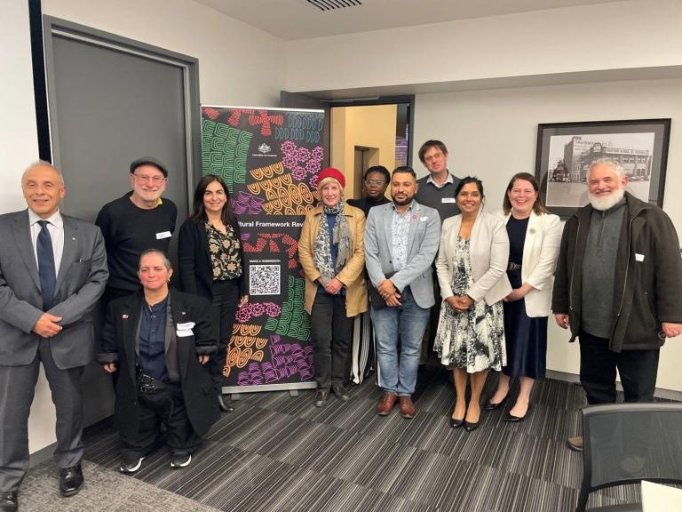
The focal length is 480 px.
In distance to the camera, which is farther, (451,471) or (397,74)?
(397,74)

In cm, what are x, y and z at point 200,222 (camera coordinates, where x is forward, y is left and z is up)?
(297, 86, 20)

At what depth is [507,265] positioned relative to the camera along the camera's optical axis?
2.85 meters

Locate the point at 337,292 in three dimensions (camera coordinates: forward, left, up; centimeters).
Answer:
(318, 2, -24)

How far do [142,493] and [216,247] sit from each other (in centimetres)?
138

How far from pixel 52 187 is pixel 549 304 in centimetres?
277

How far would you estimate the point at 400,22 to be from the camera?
3.71 meters

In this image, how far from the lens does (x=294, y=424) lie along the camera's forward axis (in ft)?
9.99

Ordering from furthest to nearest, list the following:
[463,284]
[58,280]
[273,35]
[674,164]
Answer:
[273,35], [674,164], [463,284], [58,280]

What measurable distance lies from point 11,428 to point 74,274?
755 mm

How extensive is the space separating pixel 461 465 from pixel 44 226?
7.91ft

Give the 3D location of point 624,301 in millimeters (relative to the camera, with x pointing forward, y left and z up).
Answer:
(2318, -1361, -219)

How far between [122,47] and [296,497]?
2759 mm

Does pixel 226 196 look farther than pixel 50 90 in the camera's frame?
Yes

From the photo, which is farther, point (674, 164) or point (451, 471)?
point (674, 164)

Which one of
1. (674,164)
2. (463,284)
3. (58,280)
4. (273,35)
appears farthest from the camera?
(273,35)

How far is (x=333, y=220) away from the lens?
321 cm

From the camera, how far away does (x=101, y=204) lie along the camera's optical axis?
117 inches

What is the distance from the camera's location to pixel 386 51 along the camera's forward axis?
3.91 m

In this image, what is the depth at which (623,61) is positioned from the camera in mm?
3164

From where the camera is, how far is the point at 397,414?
317cm

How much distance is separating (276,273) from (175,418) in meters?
1.16

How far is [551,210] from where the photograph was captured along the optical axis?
12.5 ft
